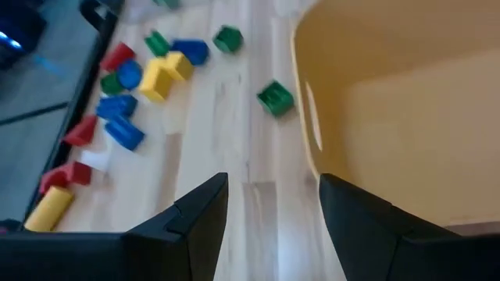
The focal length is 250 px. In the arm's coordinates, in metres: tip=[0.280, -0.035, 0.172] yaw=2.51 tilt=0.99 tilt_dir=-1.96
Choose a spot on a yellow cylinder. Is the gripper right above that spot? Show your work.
Yellow cylinder: pixel (44, 218)
Spot straight below the gripper: (322, 254)
Error right in the picture: about -0.362 m
Error up in the picture: about 0.063 m
Picture right, in the arm's axes = (cos(yaw), sin(yaw)) = (cos(2.51), sin(2.51)) = (-0.807, 0.590)
Picture up, in the arm's axes = (-sin(yaw), cos(yaw)) = (-0.590, -0.807)
Move = error right * picture right + error up * picture up = -0.362 * (-0.807, 0.590) + 0.063 * (-0.590, -0.807) = (0.255, -0.264) m
New position = tip + move = (0.280, -0.035) + (0.255, -0.264) = (0.535, -0.299) m
Distance to move = sqrt(0.255^2 + (-0.264)^2) = 0.367 m
Lined up (within 0.02 m)? 0.367 >= 0.02, so no
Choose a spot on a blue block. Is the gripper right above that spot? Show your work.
Blue block: pixel (193, 47)
Spot straight below the gripper: (322, 254)
Error right in the picture: about -0.143 m
Error up in the picture: about 0.299 m
Picture right, in the arm's axes = (cos(yaw), sin(yaw)) = (cos(2.51), sin(2.51)) = (-0.807, 0.590)
Picture up, in the arm's axes = (-sin(yaw), cos(yaw)) = (-0.590, -0.807)
Move = error right * picture right + error up * picture up = -0.143 * (-0.807, 0.590) + 0.299 * (-0.590, -0.807) = (-0.061, -0.326) m
New position = tip + move = (0.280, -0.035) + (-0.061, -0.326) = (0.219, -0.361) m
Distance to move = sqrt((-0.061)^2 + (-0.326)^2) = 0.332 m
Lined up (within 0.02 m)? 0.332 >= 0.02, so no
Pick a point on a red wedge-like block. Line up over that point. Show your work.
Red wedge-like block: pixel (79, 137)
Spot straight below the gripper: (322, 254)
Error right in the picture: about -0.345 m
Error up in the picture: about 0.187 m
Picture right, in the arm's axes = (cos(yaw), sin(yaw)) = (cos(2.51), sin(2.51)) = (-0.807, 0.590)
Picture up, in the arm's axes = (-sin(yaw), cos(yaw)) = (-0.590, -0.807)
Move = error right * picture right + error up * picture up = -0.345 * (-0.807, 0.590) + 0.187 * (-0.590, -0.807) = (0.168, -0.354) m
New position = tip + move = (0.280, -0.035) + (0.168, -0.354) = (0.448, -0.389) m
Distance to move = sqrt(0.168^2 + (-0.354)^2) = 0.392 m
Already lined up (within 0.02 m)? 0.392 >= 0.02, so no
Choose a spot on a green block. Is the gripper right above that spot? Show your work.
Green block: pixel (275, 97)
Spot straight below the gripper: (322, 254)
Error right in the picture: about -0.024 m
Error up in the picture: about 0.172 m
Picture right, in the arm's axes = (cos(yaw), sin(yaw)) = (cos(2.51), sin(2.51)) = (-0.807, 0.590)
Picture up, in the arm's axes = (-sin(yaw), cos(yaw)) = (-0.590, -0.807)
Move = error right * picture right + error up * picture up = -0.024 * (-0.807, 0.590) + 0.172 * (-0.590, -0.807) = (-0.082, -0.153) m
New position = tip + move = (0.280, -0.035) + (-0.082, -0.153) = (0.198, -0.188) m
Distance to move = sqrt((-0.082)^2 + (-0.153)^2) = 0.174 m
Lined up (within 0.02 m)? 0.174 >= 0.02, so no
